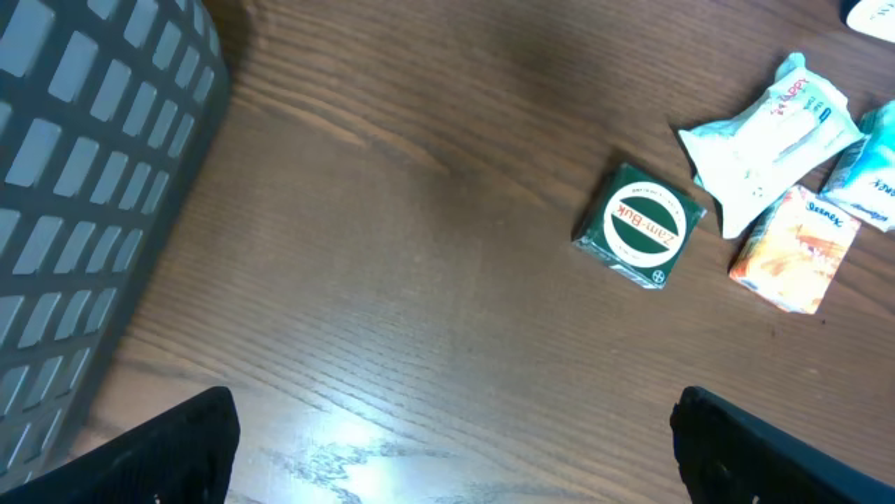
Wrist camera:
The snack bag at (757,151) lies roughly 12 inches from the fingertips.
The along-axis distance from the fingertips to the orange box at (790,258) works out to 8 inches.
In the gripper's forward direction, the gap from the tips to the grey basket at (116,84) measures 5 inches.
Aiming the tool tip at the grey basket at (116,84) without moving forward requires 6 inches left and 2 inches up.
Laterally, the orange box at (790,258) lies away from the gripper tips by 9 inches right.
